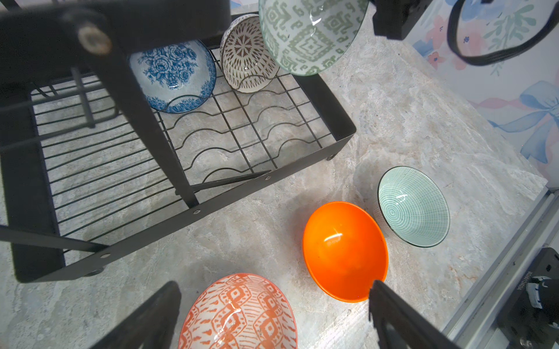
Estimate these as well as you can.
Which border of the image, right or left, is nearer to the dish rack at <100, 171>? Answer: left
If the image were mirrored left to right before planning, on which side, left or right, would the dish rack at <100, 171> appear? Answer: right
